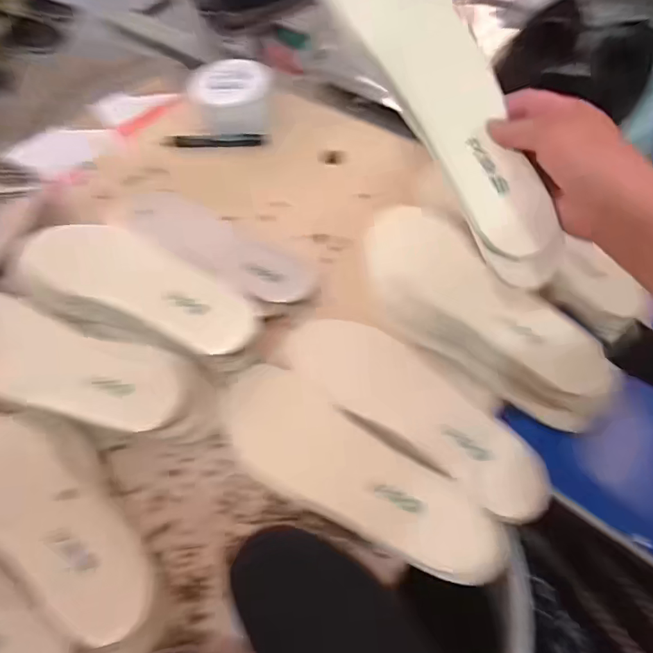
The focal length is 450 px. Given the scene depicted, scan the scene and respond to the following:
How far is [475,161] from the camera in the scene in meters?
0.294

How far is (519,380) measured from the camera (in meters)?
0.402

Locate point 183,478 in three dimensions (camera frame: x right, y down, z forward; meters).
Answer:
(-0.129, 0.137, 0.407)

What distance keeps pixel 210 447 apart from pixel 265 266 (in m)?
0.200

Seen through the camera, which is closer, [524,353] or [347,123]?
[524,353]

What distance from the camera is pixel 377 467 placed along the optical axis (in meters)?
0.377

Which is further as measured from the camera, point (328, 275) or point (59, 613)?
point (328, 275)

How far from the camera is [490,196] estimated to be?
287mm

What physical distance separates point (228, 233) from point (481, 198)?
1.059 feet

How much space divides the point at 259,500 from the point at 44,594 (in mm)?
169

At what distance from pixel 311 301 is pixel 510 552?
28.8 centimetres

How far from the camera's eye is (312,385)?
0.419 meters

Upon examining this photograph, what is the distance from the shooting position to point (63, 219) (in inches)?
21.12

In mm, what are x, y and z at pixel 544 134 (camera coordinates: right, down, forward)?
(136, -120, 283)

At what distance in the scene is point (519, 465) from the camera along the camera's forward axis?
37.2 cm

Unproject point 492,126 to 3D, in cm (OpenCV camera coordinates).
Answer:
(11.3, -13.7, 30.9)

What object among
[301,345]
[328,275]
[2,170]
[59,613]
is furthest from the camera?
[2,170]

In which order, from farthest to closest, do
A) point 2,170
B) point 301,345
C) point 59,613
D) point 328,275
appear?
1. point 2,170
2. point 328,275
3. point 301,345
4. point 59,613

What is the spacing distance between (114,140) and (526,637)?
29.56 inches

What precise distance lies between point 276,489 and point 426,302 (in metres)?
0.228

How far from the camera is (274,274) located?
19.50 inches

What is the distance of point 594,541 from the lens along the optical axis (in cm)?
44.5

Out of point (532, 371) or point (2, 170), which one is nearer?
point (532, 371)
